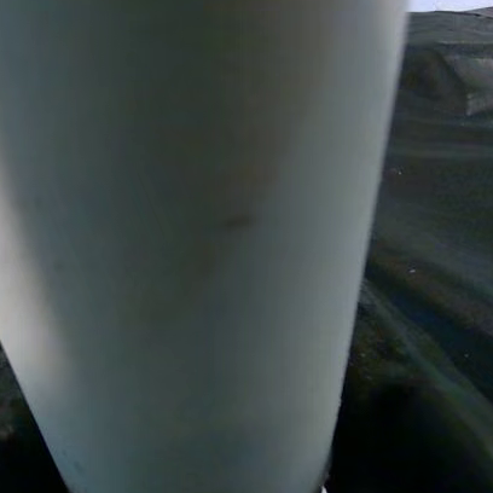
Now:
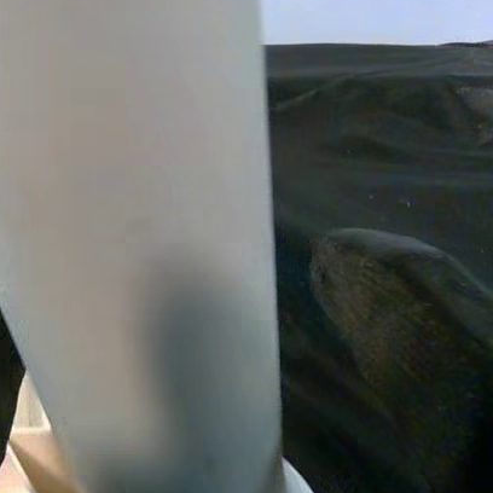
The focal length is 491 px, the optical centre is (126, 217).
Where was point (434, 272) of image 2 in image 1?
on the gripper
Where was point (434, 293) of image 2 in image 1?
on the gripper
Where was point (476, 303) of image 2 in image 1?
on the gripper
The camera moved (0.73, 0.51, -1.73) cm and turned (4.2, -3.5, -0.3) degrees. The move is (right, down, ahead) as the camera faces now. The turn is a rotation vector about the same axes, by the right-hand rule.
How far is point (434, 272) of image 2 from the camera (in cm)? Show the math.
Match in image 1: it moves with the camera, so can't triangulate
Estimated depth ≈ 7.1 cm
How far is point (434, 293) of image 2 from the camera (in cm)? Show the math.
Match in image 1: it moves with the camera, so can't triangulate
Estimated depth ≈ 6.8 cm
